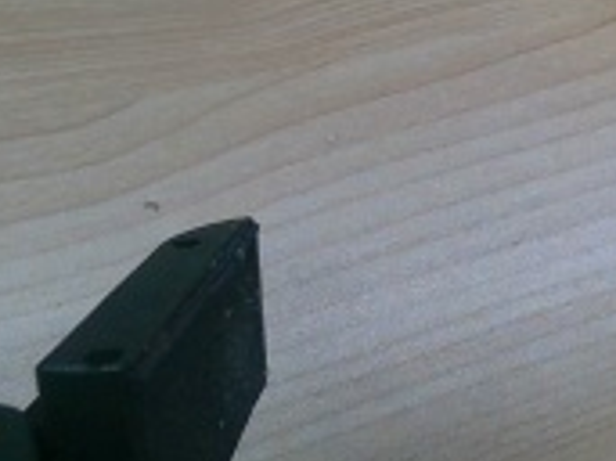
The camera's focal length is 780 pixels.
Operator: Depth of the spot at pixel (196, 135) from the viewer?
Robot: 16.5 centimetres
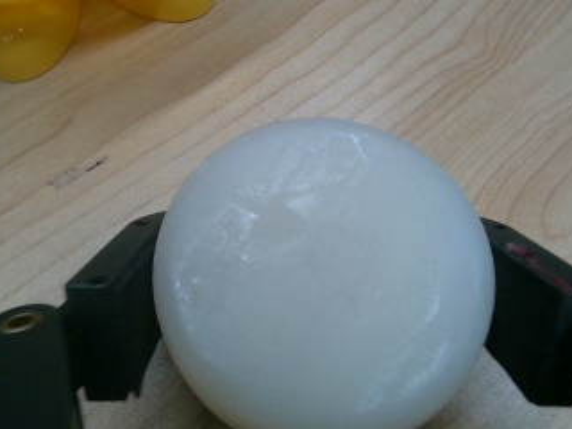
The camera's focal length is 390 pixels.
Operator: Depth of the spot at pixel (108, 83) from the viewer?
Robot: 13.3 centimetres
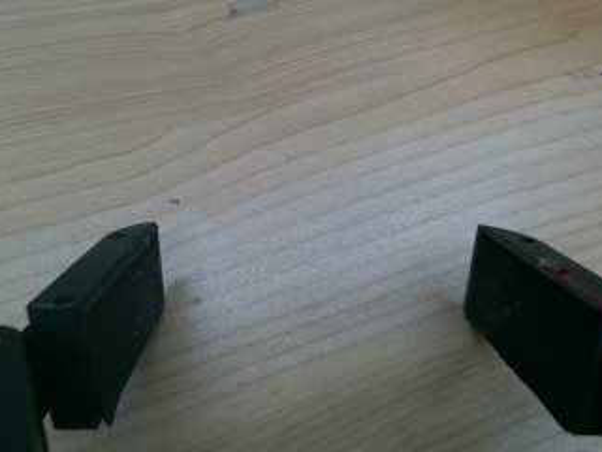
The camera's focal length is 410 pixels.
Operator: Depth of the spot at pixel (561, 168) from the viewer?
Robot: 12.8 centimetres
